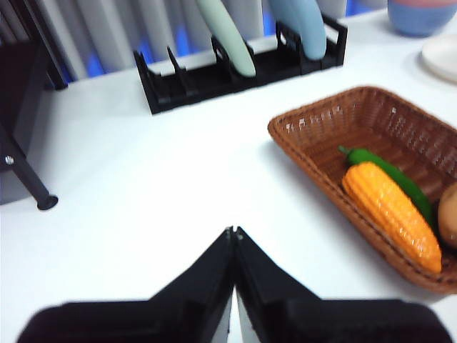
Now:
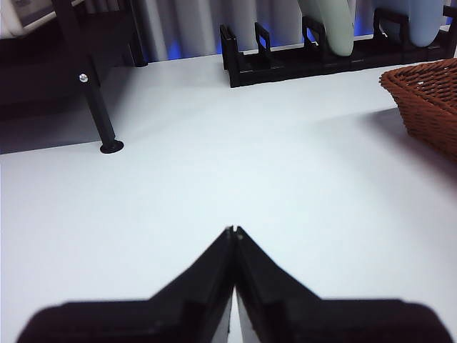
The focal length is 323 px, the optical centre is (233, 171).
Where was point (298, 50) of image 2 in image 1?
[211, 67]
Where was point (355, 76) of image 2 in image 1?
[261, 93]
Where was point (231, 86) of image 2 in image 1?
[152, 112]
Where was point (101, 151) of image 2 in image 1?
[39, 208]
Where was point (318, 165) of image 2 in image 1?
[226, 203]
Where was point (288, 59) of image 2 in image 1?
[202, 79]
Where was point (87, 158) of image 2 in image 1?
[26, 218]
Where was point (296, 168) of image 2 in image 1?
[209, 208]
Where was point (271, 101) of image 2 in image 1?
[189, 130]
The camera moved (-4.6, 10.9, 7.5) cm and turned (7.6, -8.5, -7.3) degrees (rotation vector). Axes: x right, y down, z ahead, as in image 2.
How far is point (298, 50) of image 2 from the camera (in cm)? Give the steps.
Same point in image 1: (211, 67)
Lens distortion: small
Without the rotation = (211, 67) rotated by (-7.6, 8.5, 7.3) degrees = (269, 113)
Shift in y = 113 - 50 = 63 px
Pixels from centre = 113 - 171 = -58 px
Depth = (focal length * move down - pixels from centre * move ahead) / shift = (323 * 10.9 - (-58) * 7.5) / 63 = (3520.7 - (-435)) / 63 = 3955.7 / 63 = 62.8 cm
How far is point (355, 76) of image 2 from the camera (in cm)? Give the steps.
Same point in image 1: (261, 93)
Lens distortion: small
Without the rotation = (261, 93) rotated by (-7.6, 8.5, 7.3) degrees = (316, 143)
Shift in y = 143 - 76 = 67 px
Pixels from centre = 143 - 171 = -28 px
Depth = (focal length * move down - pixels from centre * move ahead) / shift = (323 * 10.9 - (-28) * 7.5) / 67 = (3520.7 - (-210)) / 67 = 3730.7 / 67 = 55.7 cm
